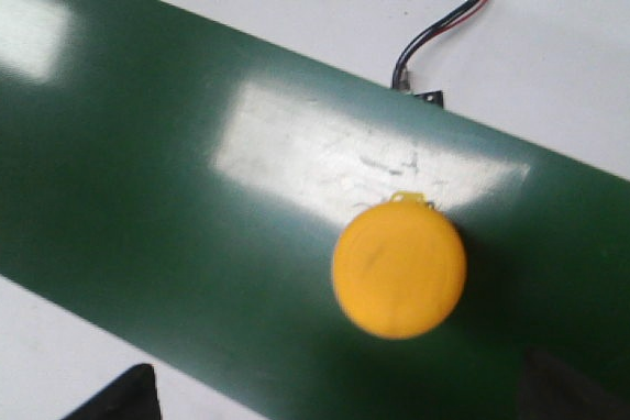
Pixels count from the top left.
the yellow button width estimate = 3.7 centimetres.
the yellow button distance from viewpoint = 13.9 centimetres.
